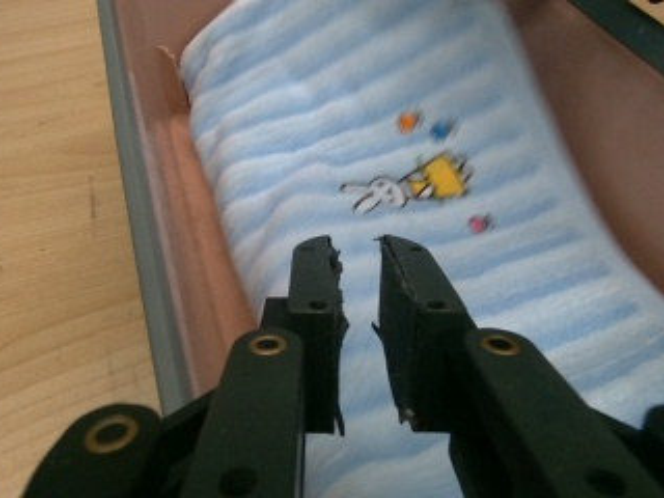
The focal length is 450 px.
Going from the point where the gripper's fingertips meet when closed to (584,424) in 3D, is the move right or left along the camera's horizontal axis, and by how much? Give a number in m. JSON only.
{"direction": "right", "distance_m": 0.026}

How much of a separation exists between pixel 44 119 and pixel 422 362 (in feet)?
0.894

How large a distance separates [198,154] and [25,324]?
0.369ft

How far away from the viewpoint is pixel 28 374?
0.173 metres

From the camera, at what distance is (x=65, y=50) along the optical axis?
29.2 centimetres

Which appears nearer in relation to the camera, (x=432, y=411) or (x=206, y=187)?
(x=432, y=411)

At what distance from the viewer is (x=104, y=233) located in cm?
21.3

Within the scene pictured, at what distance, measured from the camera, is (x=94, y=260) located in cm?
20.4

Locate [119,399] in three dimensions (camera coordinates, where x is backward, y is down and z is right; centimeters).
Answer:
(-17.0, 5.8, -8.3)

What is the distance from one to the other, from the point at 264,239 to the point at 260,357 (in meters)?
0.130

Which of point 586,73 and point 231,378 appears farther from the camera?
point 586,73

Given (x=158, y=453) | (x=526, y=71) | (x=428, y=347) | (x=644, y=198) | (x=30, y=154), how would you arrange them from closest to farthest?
1. (x=158, y=453)
2. (x=428, y=347)
3. (x=644, y=198)
4. (x=526, y=71)
5. (x=30, y=154)

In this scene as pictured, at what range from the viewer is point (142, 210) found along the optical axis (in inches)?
4.40

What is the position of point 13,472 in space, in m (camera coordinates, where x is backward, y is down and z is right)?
(-0.154, 0.080, -0.114)

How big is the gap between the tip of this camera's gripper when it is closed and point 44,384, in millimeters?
138

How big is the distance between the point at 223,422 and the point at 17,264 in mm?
198

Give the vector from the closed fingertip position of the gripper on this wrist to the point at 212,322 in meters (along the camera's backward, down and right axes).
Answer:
(-0.066, 0.022, -0.052)

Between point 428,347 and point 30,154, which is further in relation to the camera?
point 30,154

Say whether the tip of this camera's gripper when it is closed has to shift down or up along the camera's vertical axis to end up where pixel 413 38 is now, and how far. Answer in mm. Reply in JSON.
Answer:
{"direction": "up", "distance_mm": 109}

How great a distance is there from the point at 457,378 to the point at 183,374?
5.5cm

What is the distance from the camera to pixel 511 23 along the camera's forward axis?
0.699ft

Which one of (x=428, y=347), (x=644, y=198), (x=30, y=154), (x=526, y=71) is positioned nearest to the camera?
(x=428, y=347)

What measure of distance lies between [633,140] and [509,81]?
59mm

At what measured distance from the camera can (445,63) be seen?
21.7cm

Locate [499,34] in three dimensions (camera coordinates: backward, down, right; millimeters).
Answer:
(-214, -101, 78)

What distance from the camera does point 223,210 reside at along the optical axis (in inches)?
8.19

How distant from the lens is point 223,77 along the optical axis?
0.230 metres
